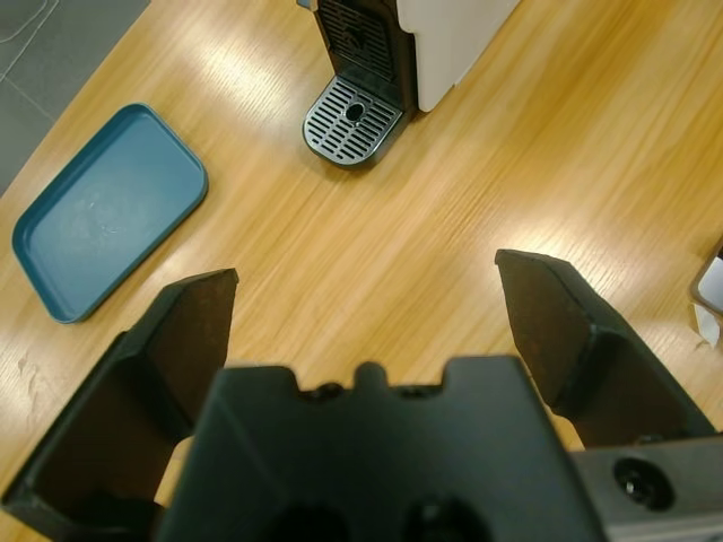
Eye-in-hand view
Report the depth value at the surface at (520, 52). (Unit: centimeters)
Roughly 32.8 centimeters from the viewpoint.
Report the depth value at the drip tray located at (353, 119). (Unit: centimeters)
Roughly 32.2 centimeters from the viewpoint.
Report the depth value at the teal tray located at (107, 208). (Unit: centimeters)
Roughly 38.3 centimeters from the viewpoint.
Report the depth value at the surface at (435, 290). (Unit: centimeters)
Roughly 30.4 centimeters from the viewpoint.
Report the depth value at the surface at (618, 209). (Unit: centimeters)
Roughly 28.9 centimeters from the viewpoint.
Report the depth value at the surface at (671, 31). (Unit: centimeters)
Roughly 30.4 centimeters from the viewpoint.
